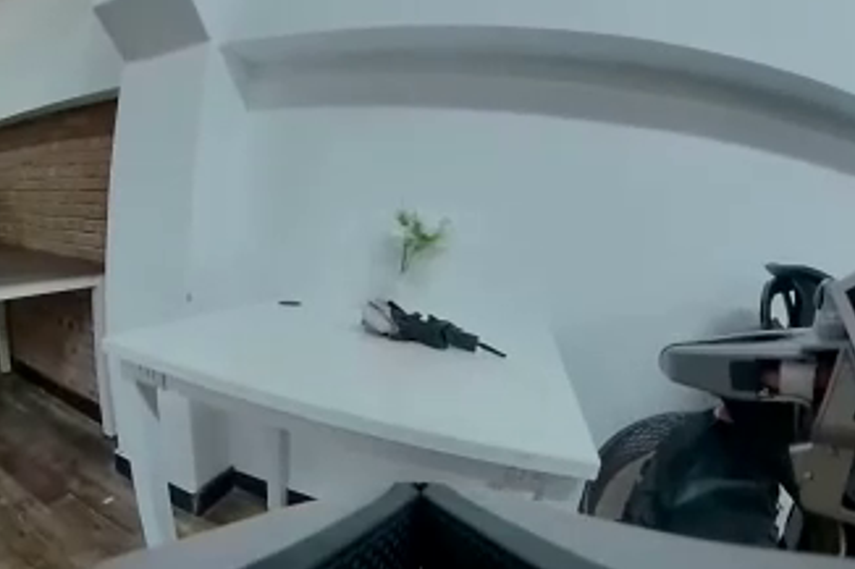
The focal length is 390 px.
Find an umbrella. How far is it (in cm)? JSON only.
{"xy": [426, 329], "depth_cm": 81.8}
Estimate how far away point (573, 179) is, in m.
0.936
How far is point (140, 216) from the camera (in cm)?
106.5
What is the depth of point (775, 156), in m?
0.791
